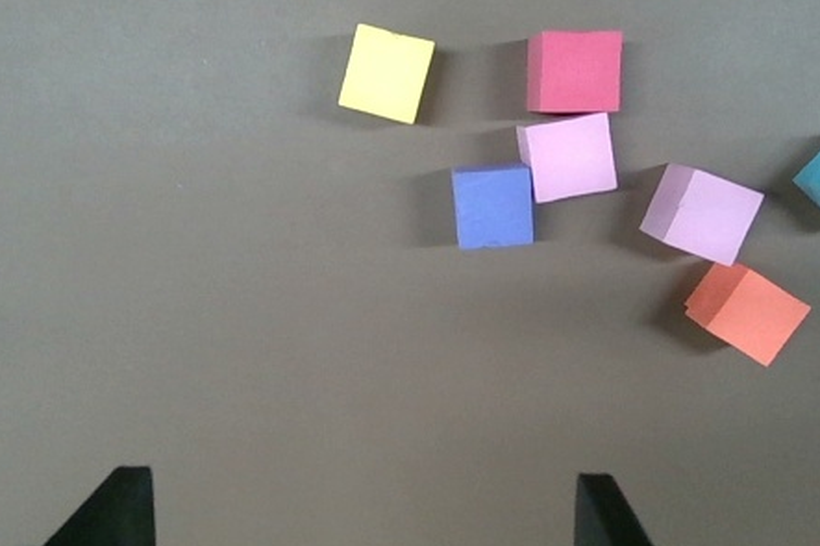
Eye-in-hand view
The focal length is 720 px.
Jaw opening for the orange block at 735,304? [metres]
0.057 metres.
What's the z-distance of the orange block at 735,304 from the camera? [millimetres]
570 millimetres.
